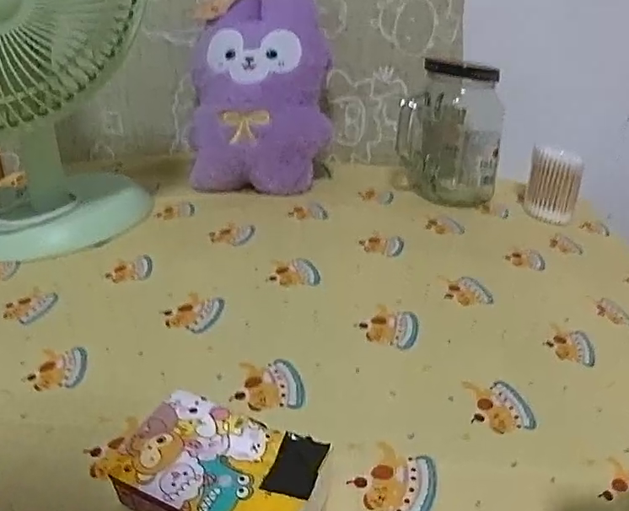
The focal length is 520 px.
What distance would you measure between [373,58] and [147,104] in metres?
0.258

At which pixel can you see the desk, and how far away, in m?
(451, 391), 0.254 m

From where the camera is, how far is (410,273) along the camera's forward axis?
366 millimetres

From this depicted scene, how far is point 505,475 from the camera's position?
8.05 inches

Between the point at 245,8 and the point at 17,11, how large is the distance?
0.876ft

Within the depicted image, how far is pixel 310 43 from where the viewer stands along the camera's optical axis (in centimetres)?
48.1

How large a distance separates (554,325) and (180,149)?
45.0 centimetres

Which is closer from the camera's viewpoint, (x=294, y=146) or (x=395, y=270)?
(x=395, y=270)

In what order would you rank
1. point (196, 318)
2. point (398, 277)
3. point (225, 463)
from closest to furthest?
1. point (225, 463)
2. point (196, 318)
3. point (398, 277)

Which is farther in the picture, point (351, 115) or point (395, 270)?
point (351, 115)

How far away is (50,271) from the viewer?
360 mm

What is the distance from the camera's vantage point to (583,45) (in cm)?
53.0

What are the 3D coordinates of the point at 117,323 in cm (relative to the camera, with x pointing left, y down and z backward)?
(11.8, 3.8, -29.6)

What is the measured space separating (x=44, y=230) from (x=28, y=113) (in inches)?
4.26

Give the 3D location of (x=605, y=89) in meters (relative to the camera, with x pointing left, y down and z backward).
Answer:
(-0.357, -0.226, -0.550)

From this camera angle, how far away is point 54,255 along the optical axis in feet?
1.259

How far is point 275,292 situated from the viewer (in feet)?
1.088

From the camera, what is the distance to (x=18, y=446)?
201 millimetres
